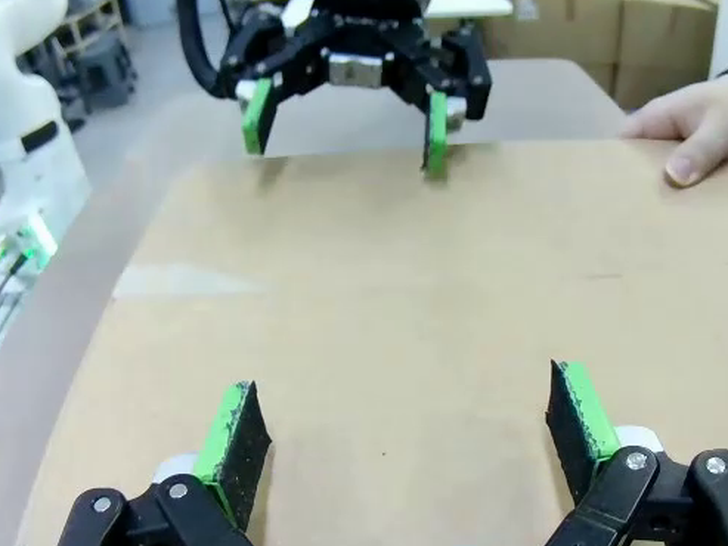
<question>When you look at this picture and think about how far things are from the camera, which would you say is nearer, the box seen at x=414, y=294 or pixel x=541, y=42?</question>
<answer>I'd say the box seen at x=414, y=294.</answer>
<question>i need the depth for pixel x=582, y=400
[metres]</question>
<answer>0.113 metres or so.</answer>
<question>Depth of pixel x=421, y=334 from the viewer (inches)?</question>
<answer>It's 7.7 inches away.</answer>
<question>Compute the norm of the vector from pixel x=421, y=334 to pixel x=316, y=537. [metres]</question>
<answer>It's about 0.085 metres.</answer>
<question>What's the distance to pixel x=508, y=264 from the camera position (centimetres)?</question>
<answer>Its depth is about 22.0 centimetres.</answer>
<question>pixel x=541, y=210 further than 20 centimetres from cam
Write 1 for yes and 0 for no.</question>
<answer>1</answer>
